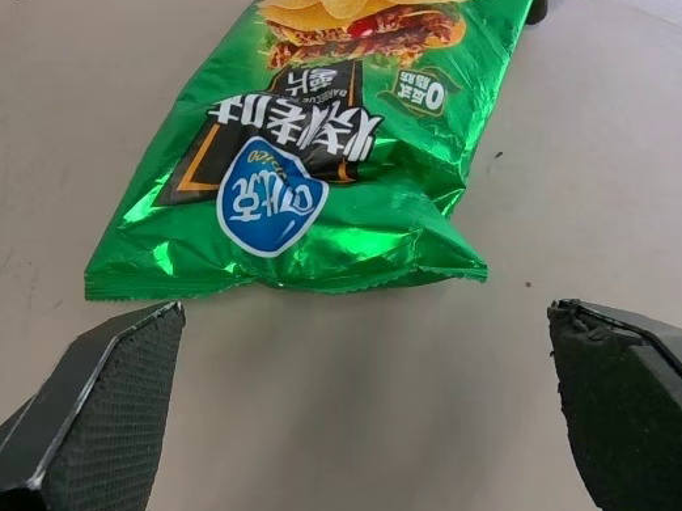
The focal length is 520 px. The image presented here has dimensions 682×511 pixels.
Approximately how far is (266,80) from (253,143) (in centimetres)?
3.7

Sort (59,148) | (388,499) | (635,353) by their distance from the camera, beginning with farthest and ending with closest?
(59,148) → (388,499) → (635,353)

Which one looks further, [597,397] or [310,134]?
[310,134]

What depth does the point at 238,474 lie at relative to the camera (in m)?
0.163

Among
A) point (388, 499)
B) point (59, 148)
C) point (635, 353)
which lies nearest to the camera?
point (635, 353)

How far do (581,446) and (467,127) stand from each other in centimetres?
15.4

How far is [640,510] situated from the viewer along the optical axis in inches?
2.78

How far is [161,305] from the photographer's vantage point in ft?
0.304

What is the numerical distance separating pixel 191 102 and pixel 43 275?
9.2 centimetres

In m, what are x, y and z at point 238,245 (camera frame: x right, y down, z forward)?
(-0.036, -0.003, 0.181)

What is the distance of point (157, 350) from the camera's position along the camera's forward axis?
0.087 m

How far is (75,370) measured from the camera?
6.7cm

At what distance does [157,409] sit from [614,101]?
10.80 inches

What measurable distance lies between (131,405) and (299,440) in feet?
0.347

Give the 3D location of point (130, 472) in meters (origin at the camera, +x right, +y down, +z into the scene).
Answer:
(-0.030, 0.031, 0.072)

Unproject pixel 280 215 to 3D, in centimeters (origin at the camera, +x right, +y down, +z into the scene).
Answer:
(-2.1, -1.4, 18.2)

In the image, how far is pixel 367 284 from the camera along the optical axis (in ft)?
0.598

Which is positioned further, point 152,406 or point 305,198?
point 305,198

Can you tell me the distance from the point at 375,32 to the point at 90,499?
21.5 cm

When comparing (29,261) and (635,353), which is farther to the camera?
(29,261)

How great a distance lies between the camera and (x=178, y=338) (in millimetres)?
98

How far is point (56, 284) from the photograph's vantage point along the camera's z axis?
194 millimetres

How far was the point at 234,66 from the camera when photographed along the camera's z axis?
22.9 centimetres
